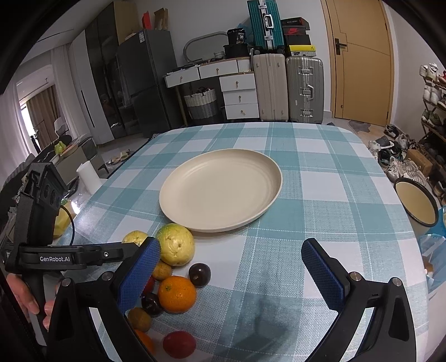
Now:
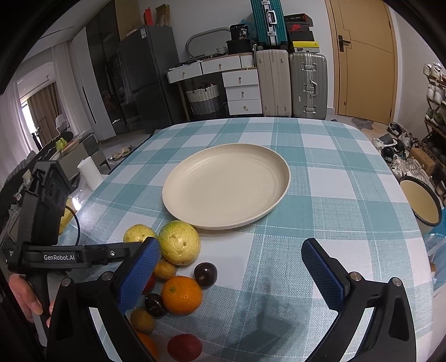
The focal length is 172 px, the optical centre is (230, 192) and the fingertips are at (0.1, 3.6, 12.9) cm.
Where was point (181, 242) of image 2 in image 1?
[176, 243]
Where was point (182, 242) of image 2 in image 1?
[177, 243]
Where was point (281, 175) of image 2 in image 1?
[274, 179]
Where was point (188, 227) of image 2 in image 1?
[183, 229]
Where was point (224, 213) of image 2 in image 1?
[218, 216]
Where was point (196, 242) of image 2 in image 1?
[190, 244]
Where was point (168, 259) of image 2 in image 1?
[164, 259]
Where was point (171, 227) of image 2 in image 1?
[167, 229]
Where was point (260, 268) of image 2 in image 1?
[252, 268]
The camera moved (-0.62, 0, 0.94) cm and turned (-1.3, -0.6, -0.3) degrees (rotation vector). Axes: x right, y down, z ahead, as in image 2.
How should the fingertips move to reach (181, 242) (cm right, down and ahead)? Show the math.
In image 1: (176, 243)
Lens distortion: small
Corrected for the turn = (176, 243) rotated by (1.3, 0.6, 0.3) degrees = (178, 238)
Disparity in y = 238 - 242 = -4 px, too small to triangulate
Depth ~ 16.7 cm
Right of the camera ~ -5.1 cm
Down from the camera ~ 5.1 cm
Offset = (right, down, depth) - fingertips = (-5.1, 5.1, 16.7) - (0.1, 3.6, 12.9) = (-5.2, 1.5, 3.8) cm
Would the fingertips close on that exact spot? no
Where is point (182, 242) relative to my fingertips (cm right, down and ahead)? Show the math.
In image 1: (177, 243)
Lens distortion: small
Corrected for the turn = (177, 243) rotated by (1.3, 0.6, 0.3) degrees = (179, 238)
Disparity in y = 238 - 242 = -4 px, too small to triangulate
Depth ~ 16.7 cm
Right of the camera ~ -5.0 cm
Down from the camera ~ 5.1 cm
Offset = (right, down, depth) - fingertips = (-5.0, 5.1, 16.7) - (0.1, 3.6, 12.9) = (-5.1, 1.5, 3.8) cm
Would the fingertips close on that exact spot? no
